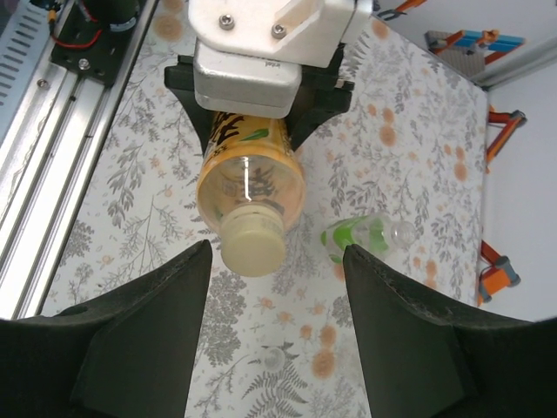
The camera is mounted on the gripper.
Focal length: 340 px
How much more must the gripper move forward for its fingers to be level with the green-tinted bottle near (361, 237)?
0.171m
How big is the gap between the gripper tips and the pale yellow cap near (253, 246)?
0.015m
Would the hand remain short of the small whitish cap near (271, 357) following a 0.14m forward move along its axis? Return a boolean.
false
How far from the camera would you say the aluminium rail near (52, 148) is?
0.391m
